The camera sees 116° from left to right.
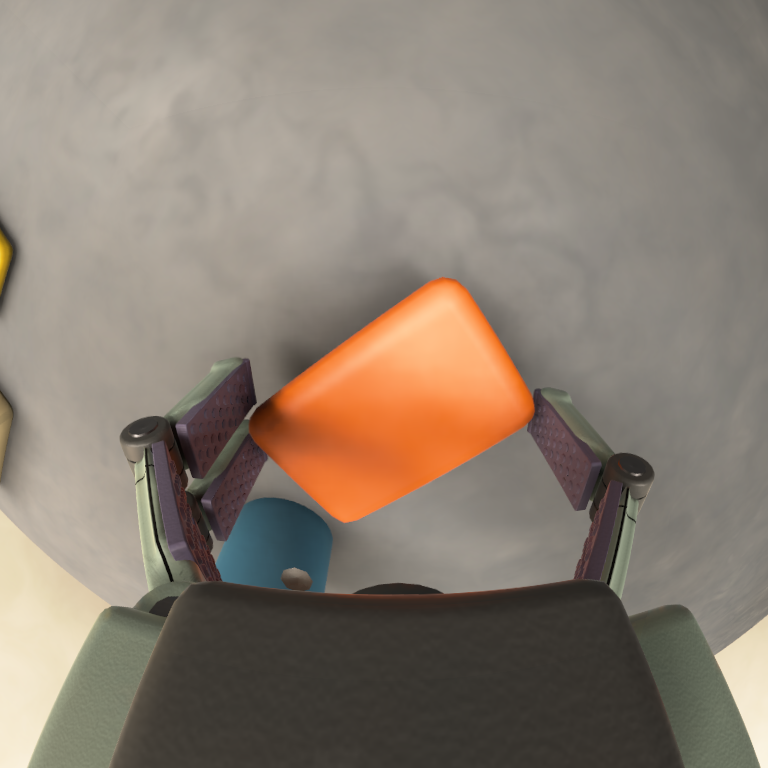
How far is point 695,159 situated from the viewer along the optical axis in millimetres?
113

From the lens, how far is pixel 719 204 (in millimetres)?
120

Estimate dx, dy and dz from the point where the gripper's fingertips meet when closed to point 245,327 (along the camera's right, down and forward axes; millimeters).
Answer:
(-64, -38, 23)

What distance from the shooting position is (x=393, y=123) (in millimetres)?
120

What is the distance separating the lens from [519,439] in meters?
0.176

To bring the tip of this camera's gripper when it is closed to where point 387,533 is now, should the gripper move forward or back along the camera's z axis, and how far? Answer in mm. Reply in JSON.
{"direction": "forward", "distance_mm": 73}

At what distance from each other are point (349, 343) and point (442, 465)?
0.171 ft

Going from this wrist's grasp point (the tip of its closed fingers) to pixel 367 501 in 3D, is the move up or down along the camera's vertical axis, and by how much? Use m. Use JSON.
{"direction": "down", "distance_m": 0.030}

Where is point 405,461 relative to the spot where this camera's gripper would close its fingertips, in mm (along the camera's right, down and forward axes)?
(3, 13, -6)

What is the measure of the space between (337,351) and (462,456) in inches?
2.16

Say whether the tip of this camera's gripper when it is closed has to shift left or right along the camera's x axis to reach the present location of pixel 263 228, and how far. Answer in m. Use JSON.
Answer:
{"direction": "left", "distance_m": 0.052}

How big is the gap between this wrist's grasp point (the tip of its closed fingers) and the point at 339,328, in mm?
48

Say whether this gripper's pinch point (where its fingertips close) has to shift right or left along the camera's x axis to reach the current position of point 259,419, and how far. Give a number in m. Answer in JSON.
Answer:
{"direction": "left", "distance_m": 0.046}

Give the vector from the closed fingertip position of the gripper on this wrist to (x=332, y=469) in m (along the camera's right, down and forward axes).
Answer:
(-0.022, 0.017, -0.004)

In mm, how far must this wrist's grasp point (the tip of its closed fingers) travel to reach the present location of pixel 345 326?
47

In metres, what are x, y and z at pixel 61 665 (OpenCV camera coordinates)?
(-1.419, 1.239, 0.882)

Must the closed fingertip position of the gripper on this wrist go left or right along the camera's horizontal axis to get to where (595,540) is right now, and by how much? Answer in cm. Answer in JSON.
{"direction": "right", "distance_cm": 4.1}

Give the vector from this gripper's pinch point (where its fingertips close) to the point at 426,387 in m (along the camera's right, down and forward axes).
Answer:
(0.009, -0.012, -0.018)

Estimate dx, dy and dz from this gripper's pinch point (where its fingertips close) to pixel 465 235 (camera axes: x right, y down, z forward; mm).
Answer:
(28, -71, 6)

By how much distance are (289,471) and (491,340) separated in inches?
3.24
